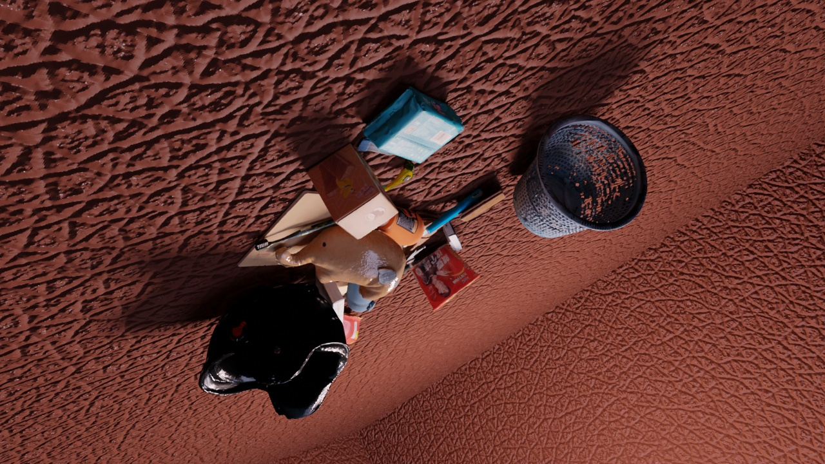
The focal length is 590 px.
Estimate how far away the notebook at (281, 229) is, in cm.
99.8
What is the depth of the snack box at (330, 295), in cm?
121.8
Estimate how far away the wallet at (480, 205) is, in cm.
122.3
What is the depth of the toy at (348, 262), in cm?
103.5
